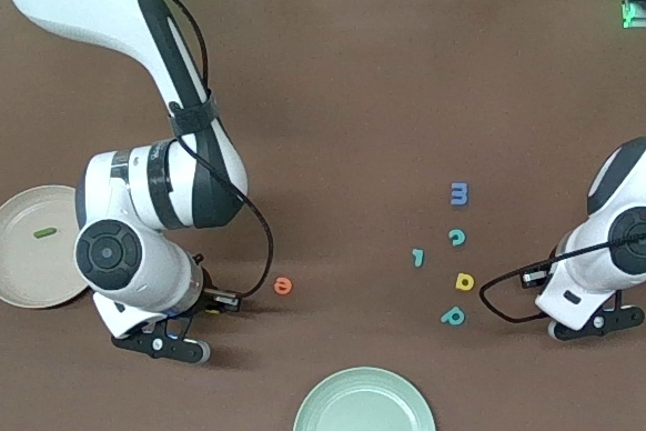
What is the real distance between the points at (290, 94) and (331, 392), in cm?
50.6
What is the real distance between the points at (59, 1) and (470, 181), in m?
0.67
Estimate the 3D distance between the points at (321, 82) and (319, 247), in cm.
29.4
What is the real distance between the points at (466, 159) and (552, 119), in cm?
16.3
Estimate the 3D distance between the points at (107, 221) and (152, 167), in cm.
8.1
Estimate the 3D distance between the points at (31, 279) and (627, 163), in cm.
87.0
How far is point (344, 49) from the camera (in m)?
1.23
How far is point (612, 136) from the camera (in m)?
1.19
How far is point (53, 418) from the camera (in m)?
1.04
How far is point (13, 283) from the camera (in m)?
1.10
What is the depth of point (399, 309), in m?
1.09
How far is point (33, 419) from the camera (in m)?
1.04
